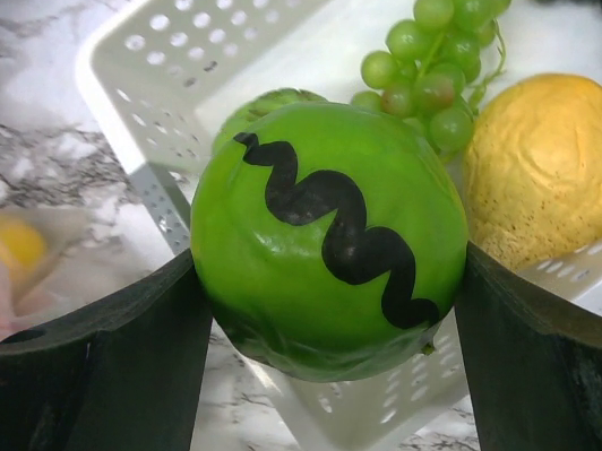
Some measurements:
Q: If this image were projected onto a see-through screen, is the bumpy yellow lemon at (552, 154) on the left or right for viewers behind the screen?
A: Left
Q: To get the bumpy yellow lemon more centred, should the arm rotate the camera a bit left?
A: No
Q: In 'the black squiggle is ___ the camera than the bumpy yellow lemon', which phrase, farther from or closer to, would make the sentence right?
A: Closer to
